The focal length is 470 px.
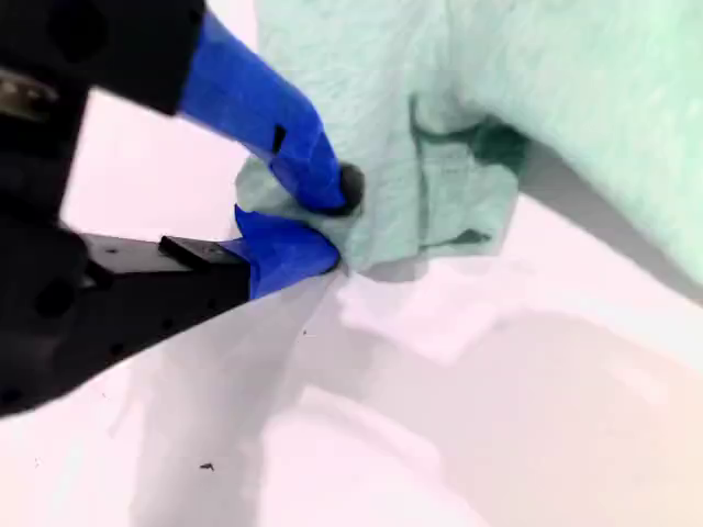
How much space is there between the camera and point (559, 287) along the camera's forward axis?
0.104 m

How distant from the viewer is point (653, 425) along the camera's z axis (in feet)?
0.291

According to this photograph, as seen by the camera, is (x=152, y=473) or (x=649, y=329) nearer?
(x=649, y=329)

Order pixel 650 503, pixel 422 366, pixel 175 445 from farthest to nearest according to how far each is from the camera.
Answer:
pixel 175 445
pixel 422 366
pixel 650 503

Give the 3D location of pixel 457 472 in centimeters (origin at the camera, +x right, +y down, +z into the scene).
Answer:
(1.8, 5.4, 10.7)

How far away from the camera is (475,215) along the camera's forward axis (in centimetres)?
11.1

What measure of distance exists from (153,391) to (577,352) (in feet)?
0.499

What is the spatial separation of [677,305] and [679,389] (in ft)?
0.055

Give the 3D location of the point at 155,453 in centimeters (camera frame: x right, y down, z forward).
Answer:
(-7.7, 7.7, 17.0)

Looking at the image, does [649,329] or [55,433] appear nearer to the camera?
[649,329]

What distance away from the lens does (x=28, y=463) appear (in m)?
0.220

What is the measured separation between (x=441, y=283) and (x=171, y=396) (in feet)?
0.376

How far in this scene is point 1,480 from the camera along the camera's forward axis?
232 millimetres

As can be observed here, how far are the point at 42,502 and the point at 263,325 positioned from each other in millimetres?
147

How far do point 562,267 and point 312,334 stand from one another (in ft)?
0.243

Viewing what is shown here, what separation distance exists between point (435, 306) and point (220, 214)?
4.01 inches

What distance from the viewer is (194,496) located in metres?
0.153

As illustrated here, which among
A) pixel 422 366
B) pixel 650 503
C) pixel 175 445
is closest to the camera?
pixel 650 503

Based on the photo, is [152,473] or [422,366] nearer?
[422,366]

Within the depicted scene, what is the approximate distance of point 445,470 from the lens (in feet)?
0.356

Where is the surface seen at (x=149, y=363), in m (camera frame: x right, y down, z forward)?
(-0.087, 0.047, 0.185)

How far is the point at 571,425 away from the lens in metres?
0.096

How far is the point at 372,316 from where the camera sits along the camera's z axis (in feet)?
0.426
